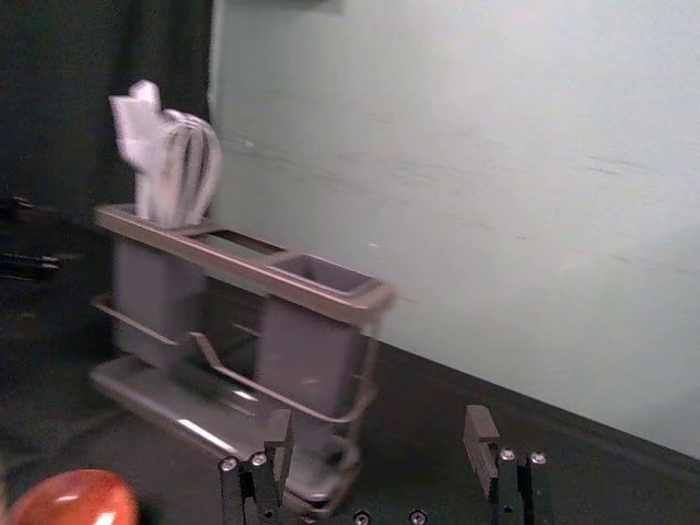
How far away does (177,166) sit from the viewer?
0.328 meters

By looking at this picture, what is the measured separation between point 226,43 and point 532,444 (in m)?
0.902

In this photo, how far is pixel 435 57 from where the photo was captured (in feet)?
2.422

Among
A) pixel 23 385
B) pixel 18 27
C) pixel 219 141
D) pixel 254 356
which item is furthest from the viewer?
pixel 219 141

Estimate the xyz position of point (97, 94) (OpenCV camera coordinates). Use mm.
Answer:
(-464, -313, 788)

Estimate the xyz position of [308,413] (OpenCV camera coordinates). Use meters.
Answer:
(-0.026, 0.096, 0.275)

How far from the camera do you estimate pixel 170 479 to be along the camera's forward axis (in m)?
0.303

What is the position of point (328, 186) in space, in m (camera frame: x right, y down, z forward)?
(-0.042, -0.156, 0.875)

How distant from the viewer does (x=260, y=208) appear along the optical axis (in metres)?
0.950

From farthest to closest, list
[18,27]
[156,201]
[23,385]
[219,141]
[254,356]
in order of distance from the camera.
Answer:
[219,141], [18,27], [254,356], [23,385], [156,201]

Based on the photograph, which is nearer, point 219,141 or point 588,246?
point 588,246

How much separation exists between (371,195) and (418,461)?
0.560m

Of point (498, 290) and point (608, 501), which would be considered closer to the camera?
point (608, 501)

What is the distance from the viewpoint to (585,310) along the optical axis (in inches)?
28.99

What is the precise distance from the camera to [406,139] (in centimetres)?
79.1

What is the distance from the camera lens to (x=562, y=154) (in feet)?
2.290

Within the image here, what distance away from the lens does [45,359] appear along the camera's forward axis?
0.397 meters

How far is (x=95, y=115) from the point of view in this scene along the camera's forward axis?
800 mm

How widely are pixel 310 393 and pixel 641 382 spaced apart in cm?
69.8

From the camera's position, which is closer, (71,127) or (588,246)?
(588,246)

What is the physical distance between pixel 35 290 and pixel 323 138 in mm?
549

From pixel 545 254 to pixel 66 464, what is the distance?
71.4 centimetres

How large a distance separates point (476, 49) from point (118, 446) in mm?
738
